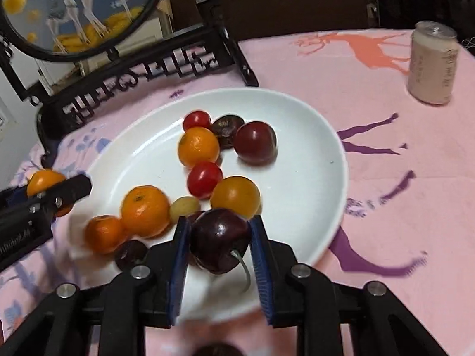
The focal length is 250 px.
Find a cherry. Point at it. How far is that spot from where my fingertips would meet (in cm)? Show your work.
Where the fingertips would meet: pixel (223, 229), depth ≈ 12.9 cm
Cherry: pixel (221, 239), depth ≈ 11.1 cm
Forward = object depth − fingertip depth = 11.1 − 12.9 = -1.8 cm
Right of the fingertips ≈ -0.1 cm
Down from the fingertips ≈ 0.0 cm
Straight-line distance = √(forward² + right² + down²) = √((-1.8)² + (-0.1)² + 0.0²) = 1.8 cm
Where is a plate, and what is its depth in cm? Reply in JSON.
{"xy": [308, 121], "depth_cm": 22.6}
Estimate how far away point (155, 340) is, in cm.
14.6
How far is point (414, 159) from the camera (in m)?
0.185
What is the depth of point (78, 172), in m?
0.326
